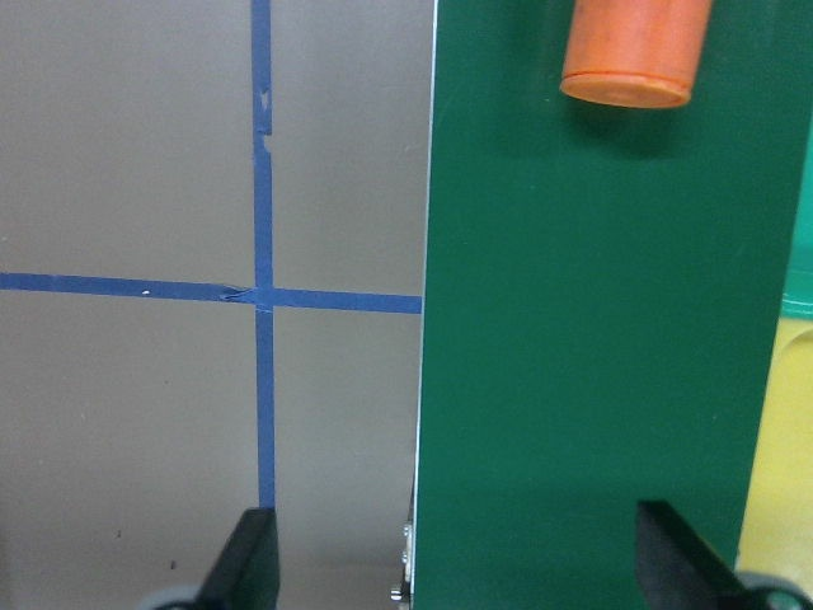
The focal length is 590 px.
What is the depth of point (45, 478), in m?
0.366
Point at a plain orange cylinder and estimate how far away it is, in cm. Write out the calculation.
Position in the image: (633, 50)
Edge pixels: (567, 54), (700, 54)
Apparent size = 700 - 567 = 133 px
Actual size ≈ 4.5 cm
Distance = focal length * actual size / apparent size = 590 * 4.5 / 133 = 20.0 cm
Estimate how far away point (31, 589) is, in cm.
38.4
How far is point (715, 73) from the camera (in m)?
0.228
